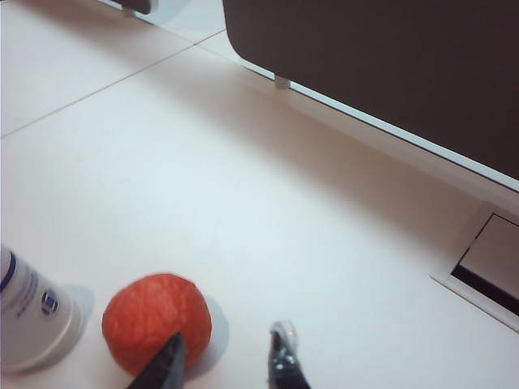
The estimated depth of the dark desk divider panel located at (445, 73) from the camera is 35.2 centimeters.
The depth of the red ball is 23.9 centimeters.
